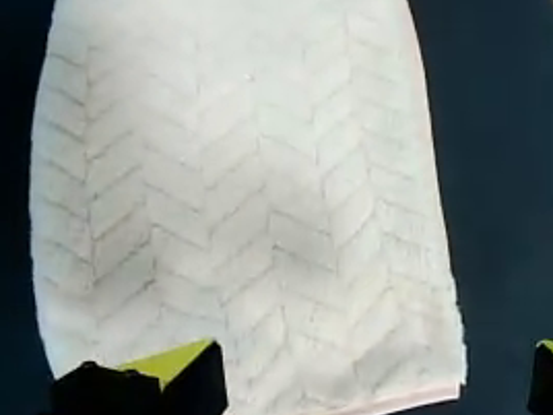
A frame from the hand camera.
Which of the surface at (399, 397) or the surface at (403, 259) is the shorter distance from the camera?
The surface at (399, 397) is closest.
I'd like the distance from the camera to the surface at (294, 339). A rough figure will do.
About 18 centimeters from the camera.
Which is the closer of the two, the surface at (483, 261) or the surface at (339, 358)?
the surface at (339, 358)
